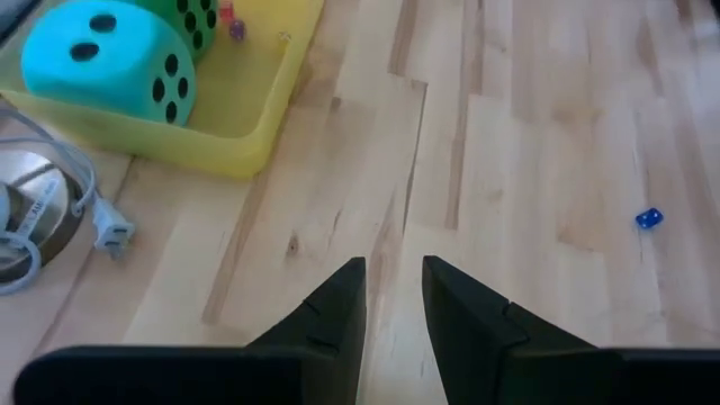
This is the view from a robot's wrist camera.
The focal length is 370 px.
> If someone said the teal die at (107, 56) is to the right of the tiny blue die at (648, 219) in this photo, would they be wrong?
yes
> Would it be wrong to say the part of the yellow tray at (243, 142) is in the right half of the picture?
yes
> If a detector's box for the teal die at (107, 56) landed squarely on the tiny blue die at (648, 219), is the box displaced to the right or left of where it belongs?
right
